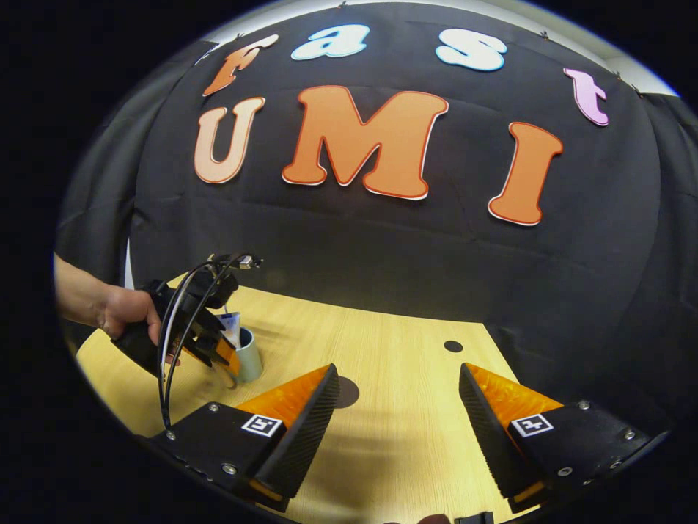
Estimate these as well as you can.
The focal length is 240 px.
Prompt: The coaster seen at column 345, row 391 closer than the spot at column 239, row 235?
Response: yes

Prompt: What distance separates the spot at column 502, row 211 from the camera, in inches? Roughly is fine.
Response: 19in or so.

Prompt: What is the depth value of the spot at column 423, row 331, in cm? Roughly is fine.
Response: Estimated at 62cm.

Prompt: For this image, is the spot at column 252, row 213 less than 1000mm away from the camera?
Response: yes

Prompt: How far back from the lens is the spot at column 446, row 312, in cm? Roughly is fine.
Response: That's 65cm.

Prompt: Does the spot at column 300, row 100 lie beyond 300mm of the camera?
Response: yes

